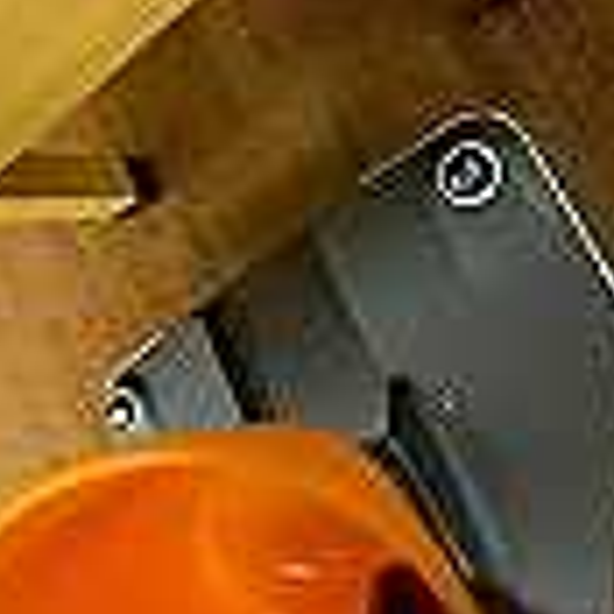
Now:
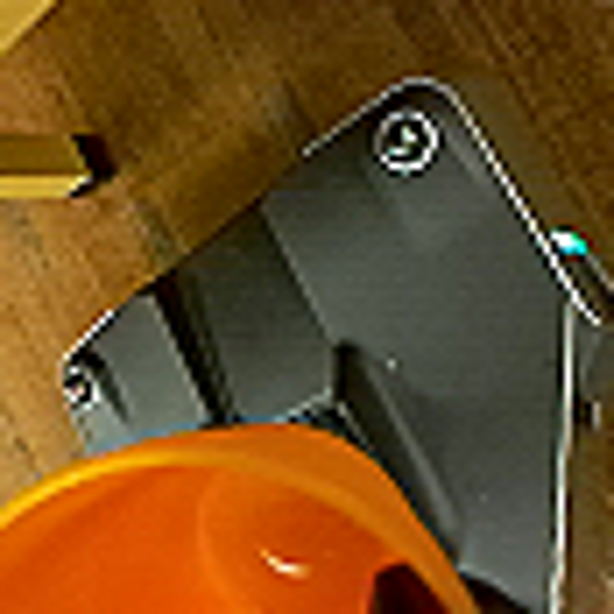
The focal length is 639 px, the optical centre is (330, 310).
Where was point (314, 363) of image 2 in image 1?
[364, 398]
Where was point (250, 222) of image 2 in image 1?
[300, 250]
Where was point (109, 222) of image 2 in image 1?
[153, 243]
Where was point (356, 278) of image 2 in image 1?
[413, 313]
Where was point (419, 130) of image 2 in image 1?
[483, 161]
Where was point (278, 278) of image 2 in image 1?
[328, 305]
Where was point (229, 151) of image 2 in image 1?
[277, 176]
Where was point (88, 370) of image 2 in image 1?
[131, 391]
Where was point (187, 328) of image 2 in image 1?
[235, 356]
